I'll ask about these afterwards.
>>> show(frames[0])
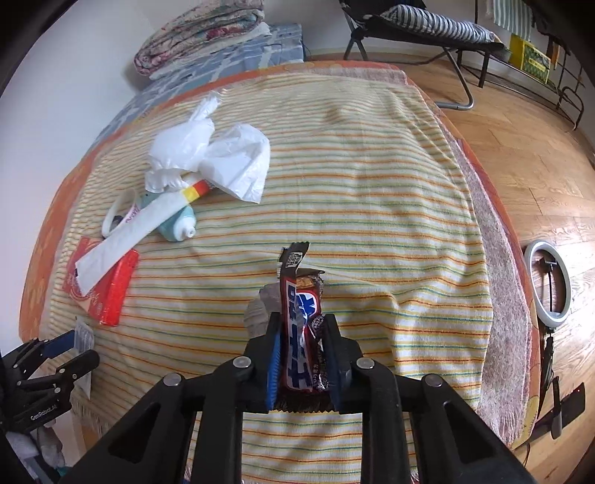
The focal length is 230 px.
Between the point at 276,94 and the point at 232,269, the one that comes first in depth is the point at 232,269.
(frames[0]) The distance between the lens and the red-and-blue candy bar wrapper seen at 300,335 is 10.3 cm.
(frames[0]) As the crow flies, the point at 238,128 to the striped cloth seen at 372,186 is 13.4 cm.
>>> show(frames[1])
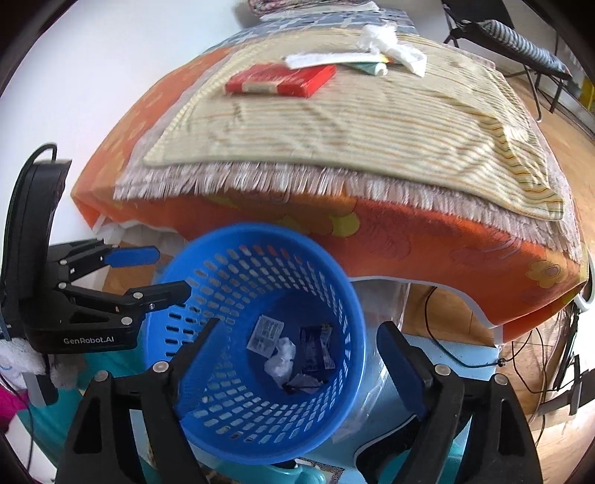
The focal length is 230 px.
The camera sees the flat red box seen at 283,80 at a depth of 21.7 cm.
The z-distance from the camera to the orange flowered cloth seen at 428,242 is 18.2 cm.
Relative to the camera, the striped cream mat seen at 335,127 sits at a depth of 19.2 cm.
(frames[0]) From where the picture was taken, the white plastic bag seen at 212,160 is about 17.3 cm away.
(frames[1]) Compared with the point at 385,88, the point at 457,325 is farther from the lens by 16.3 cm.
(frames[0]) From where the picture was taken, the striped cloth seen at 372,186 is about 17.5 cm away.
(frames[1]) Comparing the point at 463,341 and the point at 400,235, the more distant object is the point at 463,341.
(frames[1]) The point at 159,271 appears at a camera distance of 58.9 cm.
